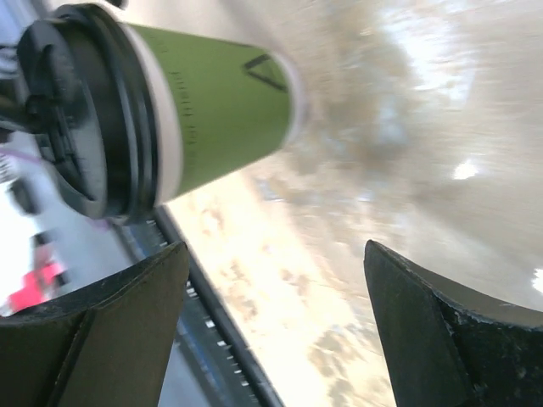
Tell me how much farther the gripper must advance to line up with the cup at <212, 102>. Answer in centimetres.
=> approximately 3.8 centimetres
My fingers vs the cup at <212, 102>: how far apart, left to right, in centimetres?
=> left by 2.5 centimetres
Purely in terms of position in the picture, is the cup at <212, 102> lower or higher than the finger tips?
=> higher
